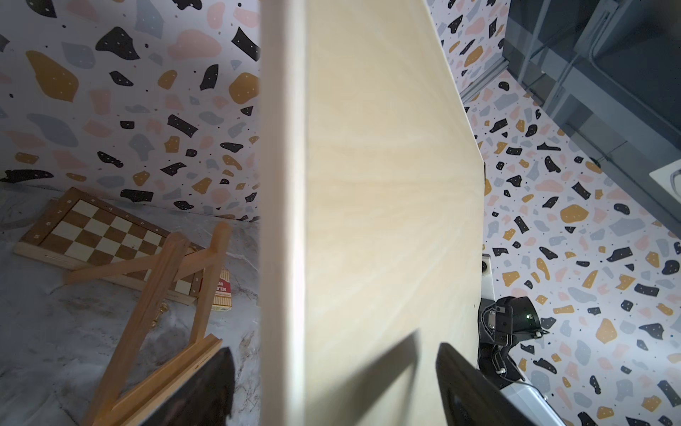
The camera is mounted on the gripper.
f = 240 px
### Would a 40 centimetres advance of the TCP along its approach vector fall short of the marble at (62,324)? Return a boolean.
False

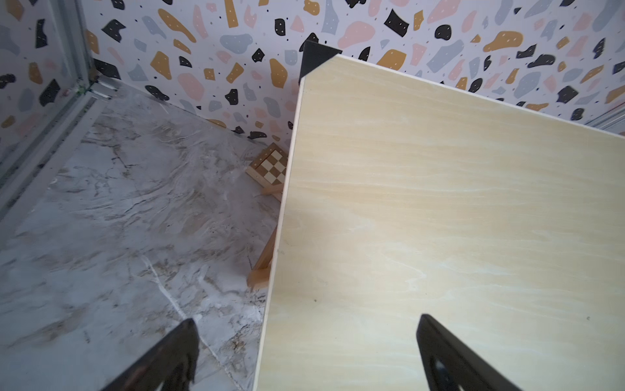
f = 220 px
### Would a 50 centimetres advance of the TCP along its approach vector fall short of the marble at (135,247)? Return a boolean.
False

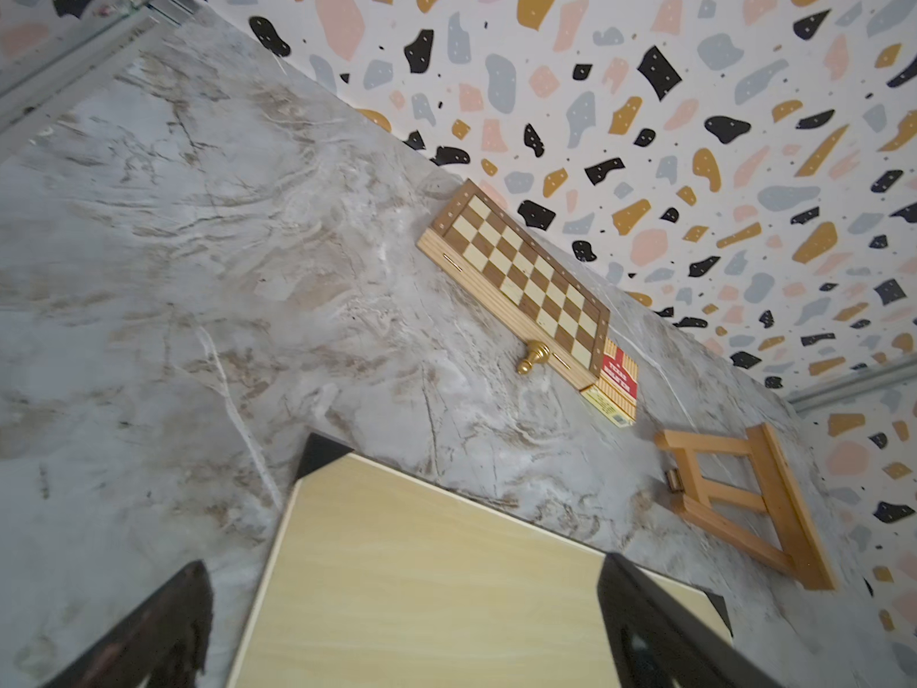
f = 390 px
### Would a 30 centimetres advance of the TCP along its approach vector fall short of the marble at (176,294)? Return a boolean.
False

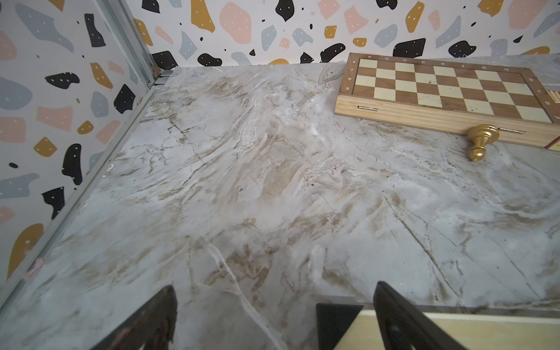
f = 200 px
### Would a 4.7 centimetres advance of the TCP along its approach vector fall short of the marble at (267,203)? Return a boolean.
True

